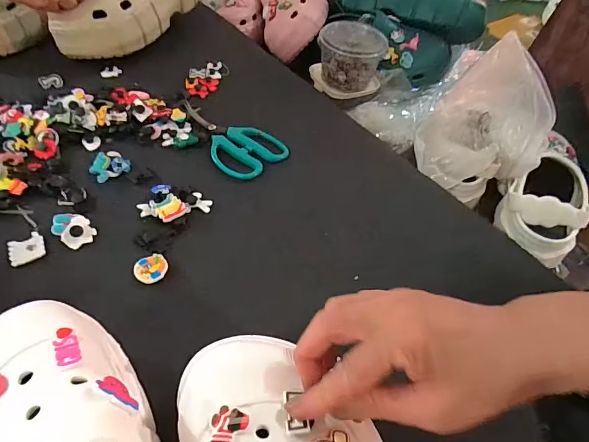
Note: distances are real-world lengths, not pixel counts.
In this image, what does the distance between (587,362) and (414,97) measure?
64.0cm

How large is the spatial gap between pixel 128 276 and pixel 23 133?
0.822 ft

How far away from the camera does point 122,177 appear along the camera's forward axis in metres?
0.452

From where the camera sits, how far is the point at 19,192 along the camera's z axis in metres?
0.417

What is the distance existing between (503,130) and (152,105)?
476 millimetres

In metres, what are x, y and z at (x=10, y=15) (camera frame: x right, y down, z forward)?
(-0.407, -0.295, 0.588)

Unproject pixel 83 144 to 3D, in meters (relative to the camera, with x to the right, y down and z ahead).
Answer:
(-0.248, -0.090, 0.482)

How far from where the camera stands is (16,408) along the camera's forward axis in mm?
208

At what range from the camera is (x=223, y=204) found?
0.439 meters

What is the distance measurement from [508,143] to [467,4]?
1.039ft

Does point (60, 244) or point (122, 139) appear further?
point (122, 139)

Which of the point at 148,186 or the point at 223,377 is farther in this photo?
the point at 148,186

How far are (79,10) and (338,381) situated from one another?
59.1cm

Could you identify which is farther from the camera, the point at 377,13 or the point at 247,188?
the point at 377,13

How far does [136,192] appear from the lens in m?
0.437

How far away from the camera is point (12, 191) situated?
0.415 metres

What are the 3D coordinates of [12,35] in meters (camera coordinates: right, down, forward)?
(-0.411, -0.270, 0.598)

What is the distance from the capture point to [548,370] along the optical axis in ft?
0.630

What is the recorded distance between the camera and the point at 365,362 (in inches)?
8.28

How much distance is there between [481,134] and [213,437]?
0.547m

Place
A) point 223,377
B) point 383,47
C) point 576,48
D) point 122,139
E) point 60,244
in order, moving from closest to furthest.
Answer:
point 223,377 → point 60,244 → point 122,139 → point 383,47 → point 576,48

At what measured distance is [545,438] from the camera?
0.657m

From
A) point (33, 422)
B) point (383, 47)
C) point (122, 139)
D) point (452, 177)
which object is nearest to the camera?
point (33, 422)
